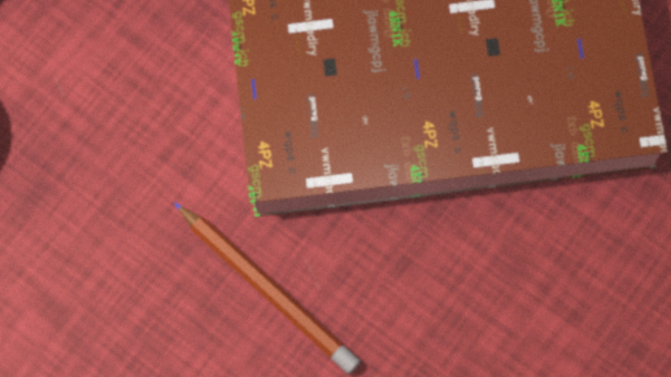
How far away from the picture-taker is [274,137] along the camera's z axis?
77.7cm

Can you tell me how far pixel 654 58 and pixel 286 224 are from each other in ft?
0.779

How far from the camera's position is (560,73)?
0.782m

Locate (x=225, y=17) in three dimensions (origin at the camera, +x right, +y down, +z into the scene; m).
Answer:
(-0.066, -0.103, 0.832)

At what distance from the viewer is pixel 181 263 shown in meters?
0.792

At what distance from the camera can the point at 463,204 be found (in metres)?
0.796

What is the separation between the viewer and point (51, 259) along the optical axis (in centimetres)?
79.4

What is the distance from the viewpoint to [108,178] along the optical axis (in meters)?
0.807

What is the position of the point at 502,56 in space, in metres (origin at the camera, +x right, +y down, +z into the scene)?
(0.095, -0.075, 0.785)

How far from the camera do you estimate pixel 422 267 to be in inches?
30.97

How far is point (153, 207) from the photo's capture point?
0.801 m

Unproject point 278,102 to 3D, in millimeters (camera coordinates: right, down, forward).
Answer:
(-32, -48, 782)

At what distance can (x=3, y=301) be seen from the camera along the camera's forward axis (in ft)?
2.588
